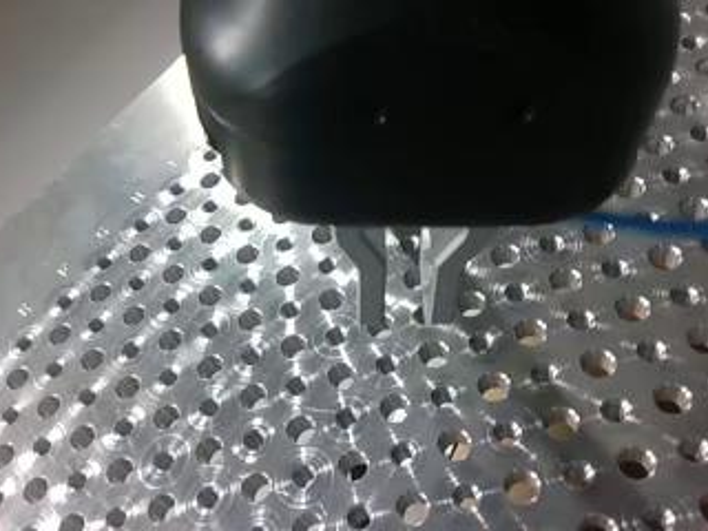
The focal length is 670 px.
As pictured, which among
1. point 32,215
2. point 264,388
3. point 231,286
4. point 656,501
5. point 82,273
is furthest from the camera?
point 32,215

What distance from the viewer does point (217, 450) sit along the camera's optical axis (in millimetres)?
196

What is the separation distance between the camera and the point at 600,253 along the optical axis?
7.94 inches

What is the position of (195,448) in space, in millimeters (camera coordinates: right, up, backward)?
(-47, -54, -199)

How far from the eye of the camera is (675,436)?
0.17 m

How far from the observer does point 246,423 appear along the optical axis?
19.9cm

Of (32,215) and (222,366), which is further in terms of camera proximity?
(32,215)

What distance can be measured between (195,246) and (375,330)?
8.1cm

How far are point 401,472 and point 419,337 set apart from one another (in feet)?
0.14

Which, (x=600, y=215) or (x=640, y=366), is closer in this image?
(x=640, y=366)

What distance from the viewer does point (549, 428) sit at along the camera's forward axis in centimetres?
17.6

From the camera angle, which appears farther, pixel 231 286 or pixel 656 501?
pixel 231 286

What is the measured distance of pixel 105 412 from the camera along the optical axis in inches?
8.43

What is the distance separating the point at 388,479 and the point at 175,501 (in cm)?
6.2

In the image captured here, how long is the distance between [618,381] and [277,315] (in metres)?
0.10

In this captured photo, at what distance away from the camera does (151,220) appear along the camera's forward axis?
10.29 inches

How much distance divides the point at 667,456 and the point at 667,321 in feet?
0.13

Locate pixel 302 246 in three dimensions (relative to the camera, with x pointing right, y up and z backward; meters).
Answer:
(-0.018, 0.007, -0.233)

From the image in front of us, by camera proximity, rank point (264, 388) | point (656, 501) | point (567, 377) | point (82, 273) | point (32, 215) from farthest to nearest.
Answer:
point (32, 215) → point (82, 273) → point (264, 388) → point (567, 377) → point (656, 501)

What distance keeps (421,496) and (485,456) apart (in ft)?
0.07

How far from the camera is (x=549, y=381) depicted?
18.3cm

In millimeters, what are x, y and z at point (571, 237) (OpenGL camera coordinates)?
(67, 8, -207)

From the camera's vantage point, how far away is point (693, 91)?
229 millimetres
